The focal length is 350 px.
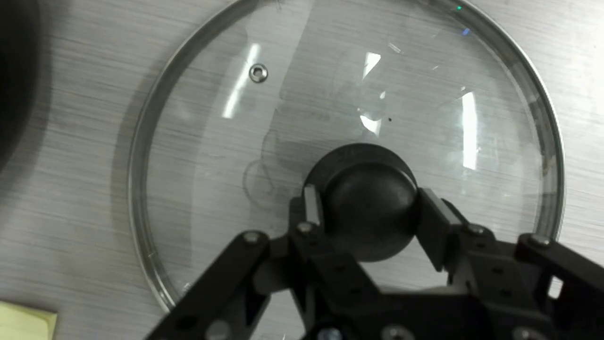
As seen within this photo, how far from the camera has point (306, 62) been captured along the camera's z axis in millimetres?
203

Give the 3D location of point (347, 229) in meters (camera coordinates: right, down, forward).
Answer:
(0.020, 0.026, 0.159)

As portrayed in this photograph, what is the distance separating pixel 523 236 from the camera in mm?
121

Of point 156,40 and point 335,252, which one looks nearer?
point 335,252

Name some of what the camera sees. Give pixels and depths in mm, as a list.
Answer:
- round black knob (371, 213): 158 mm
- pot (13, 71): 177 mm

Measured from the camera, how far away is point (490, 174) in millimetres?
213

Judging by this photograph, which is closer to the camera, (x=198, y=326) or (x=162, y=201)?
(x=198, y=326)

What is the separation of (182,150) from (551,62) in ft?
0.75

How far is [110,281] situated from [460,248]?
0.20m

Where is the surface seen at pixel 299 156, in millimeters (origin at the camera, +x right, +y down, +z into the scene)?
(-2, -9, 208)

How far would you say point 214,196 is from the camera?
0.21 metres

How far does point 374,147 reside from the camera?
6.97 inches

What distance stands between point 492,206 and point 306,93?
13.4 centimetres

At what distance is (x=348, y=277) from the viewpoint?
0.309ft

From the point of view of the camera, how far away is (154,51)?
0.20m

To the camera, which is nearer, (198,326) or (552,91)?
(198,326)

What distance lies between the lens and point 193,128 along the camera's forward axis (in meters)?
0.20

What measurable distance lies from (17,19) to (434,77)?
0.730ft
